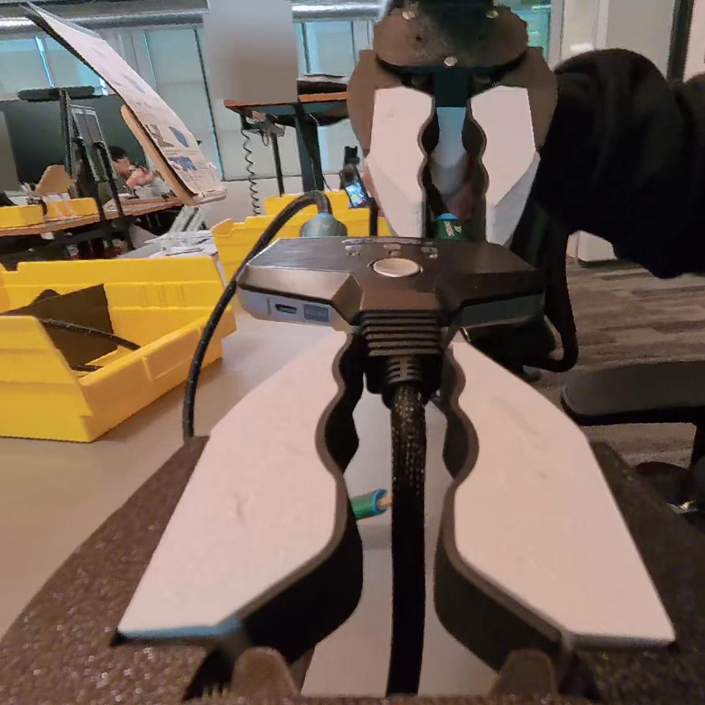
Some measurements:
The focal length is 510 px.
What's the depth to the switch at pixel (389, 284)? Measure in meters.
0.152 meters
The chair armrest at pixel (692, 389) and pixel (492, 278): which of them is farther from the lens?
the chair armrest at pixel (692, 389)
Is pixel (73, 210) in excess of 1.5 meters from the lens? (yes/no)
yes
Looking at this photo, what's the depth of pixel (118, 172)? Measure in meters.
4.080 meters
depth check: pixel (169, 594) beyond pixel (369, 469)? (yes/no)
no
